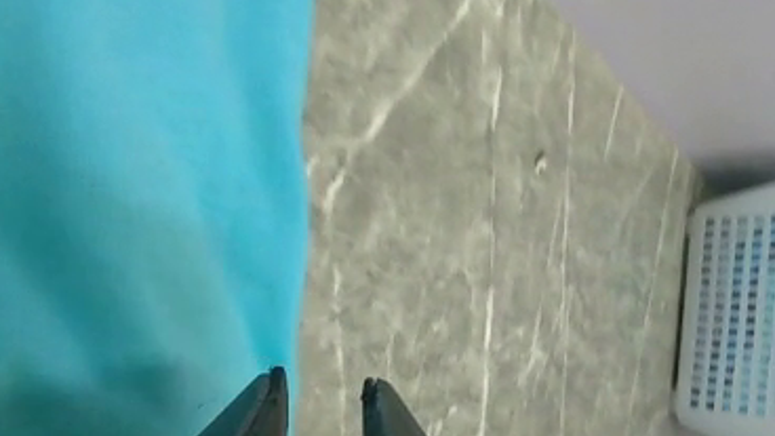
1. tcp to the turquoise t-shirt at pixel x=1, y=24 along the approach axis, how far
Approx. 0.052 m.
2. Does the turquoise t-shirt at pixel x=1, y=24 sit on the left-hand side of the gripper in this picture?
Yes.
